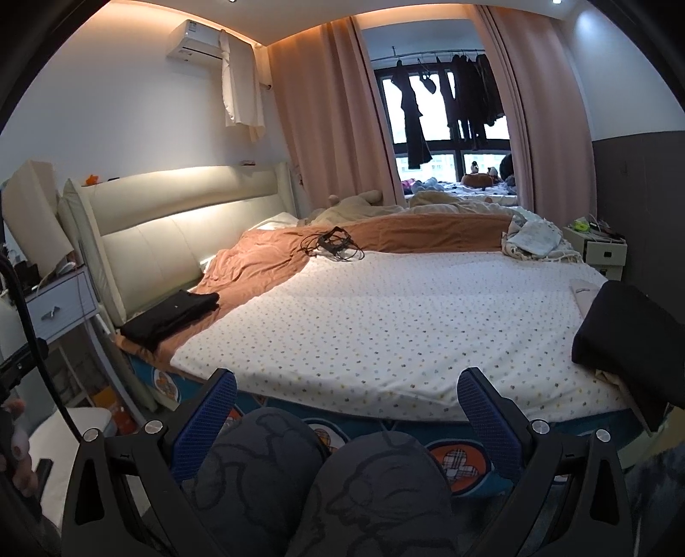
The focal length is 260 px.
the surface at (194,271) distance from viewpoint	1.23 metres
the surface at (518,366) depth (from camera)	0.36 metres
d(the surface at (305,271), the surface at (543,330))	0.87 metres
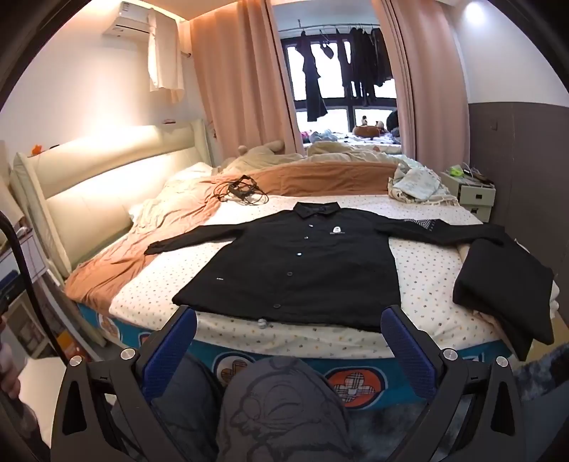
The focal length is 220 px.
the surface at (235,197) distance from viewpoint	1.13 metres
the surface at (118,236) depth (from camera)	0.97 metres
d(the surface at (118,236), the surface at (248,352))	1.09 metres
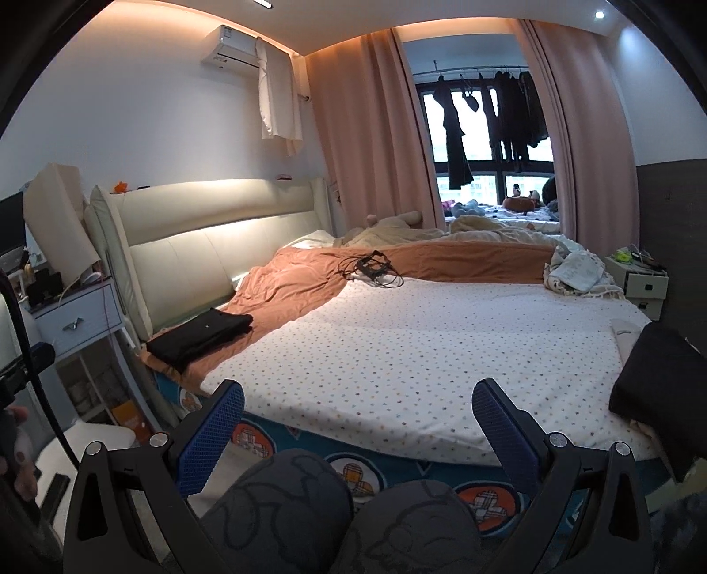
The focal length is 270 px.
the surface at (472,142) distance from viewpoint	2.22 metres
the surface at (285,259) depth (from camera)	1.52 metres
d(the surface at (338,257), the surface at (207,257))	0.66 metres
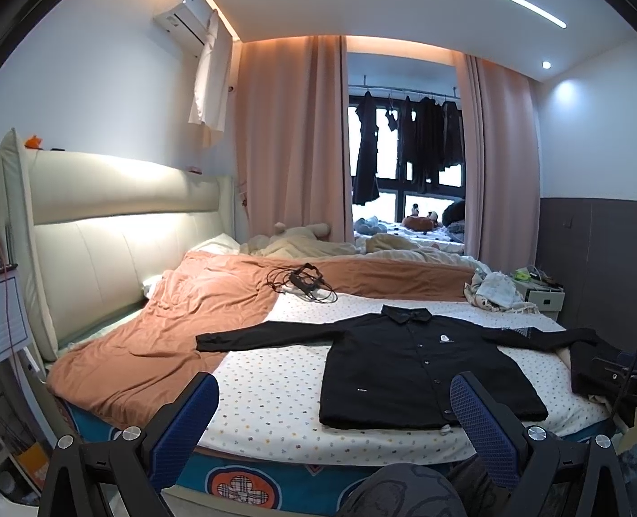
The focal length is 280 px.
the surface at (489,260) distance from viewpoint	1.87 metres
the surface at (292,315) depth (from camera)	1.00 metres
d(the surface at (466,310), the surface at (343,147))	1.40 metres
